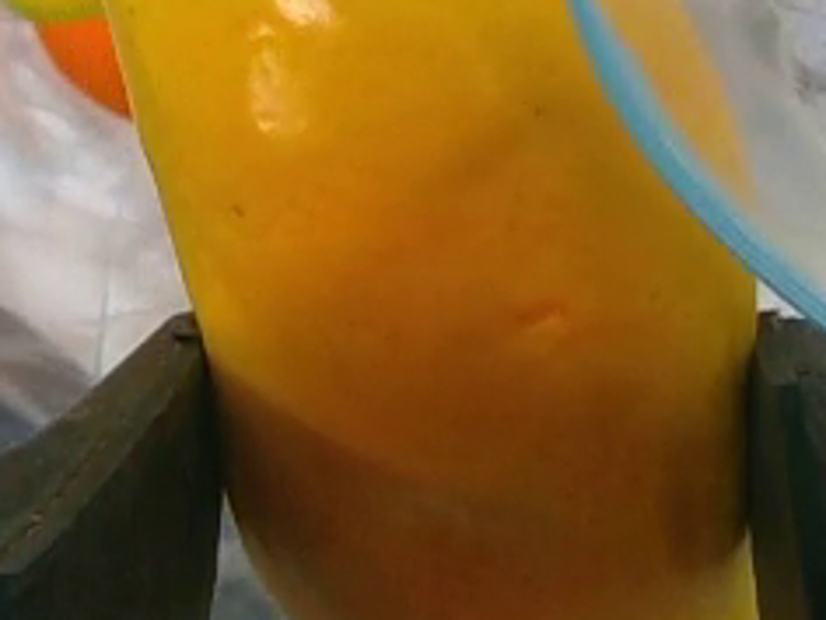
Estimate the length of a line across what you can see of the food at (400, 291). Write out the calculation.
Real size ≈ 4.4 cm
Edges: (209, 340), (691, 217)
Size in the image = √((691 − 209)² + (340 − 217)²) = 497 px
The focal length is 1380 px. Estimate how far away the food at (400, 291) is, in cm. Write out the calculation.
Distance = focal length × real size ÷ size in the image = 1380 × 4.4 ÷ 497 = 12.2 cm
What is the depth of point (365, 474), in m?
0.120
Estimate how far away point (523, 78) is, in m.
0.111
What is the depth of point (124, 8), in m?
0.114
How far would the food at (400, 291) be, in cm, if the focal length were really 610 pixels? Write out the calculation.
Distance = focal length × real size ÷ size in the image = 610 × 4.4 ÷ 497 = 5.4 cm
